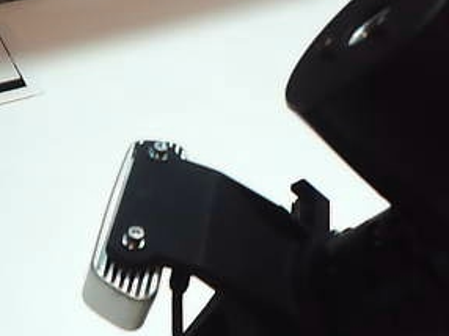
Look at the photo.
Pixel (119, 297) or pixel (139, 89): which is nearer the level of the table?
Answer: pixel (139, 89)
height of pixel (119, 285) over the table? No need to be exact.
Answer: approximately 20 centimeters
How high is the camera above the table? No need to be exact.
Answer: approximately 39 centimeters
